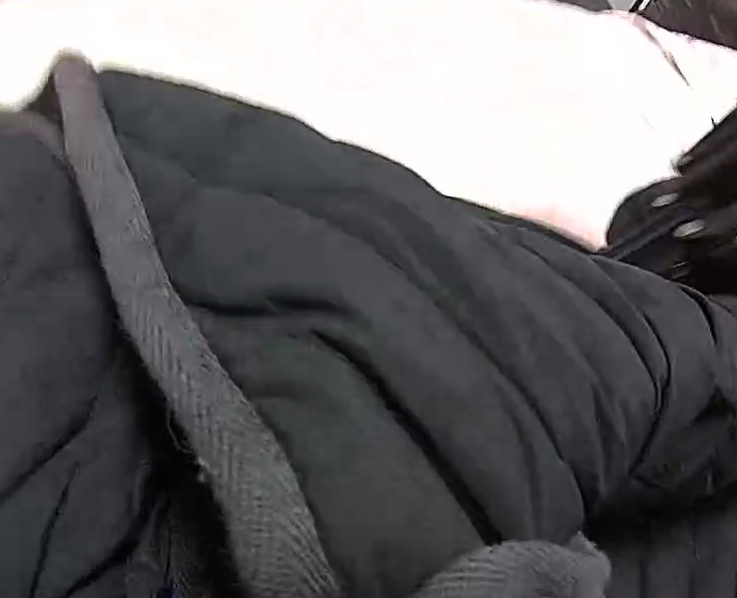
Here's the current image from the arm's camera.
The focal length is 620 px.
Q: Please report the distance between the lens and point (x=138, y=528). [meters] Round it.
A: Estimated at 0.11 m.
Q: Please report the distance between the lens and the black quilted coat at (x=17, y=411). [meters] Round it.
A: Estimated at 0.11 m.
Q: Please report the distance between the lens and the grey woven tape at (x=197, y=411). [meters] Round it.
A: Estimated at 0.11 m.
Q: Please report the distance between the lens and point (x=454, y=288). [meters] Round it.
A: Estimated at 0.15 m.
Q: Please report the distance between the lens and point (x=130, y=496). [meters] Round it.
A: Estimated at 0.11 m.
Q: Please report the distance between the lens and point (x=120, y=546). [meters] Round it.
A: Estimated at 0.11 m.
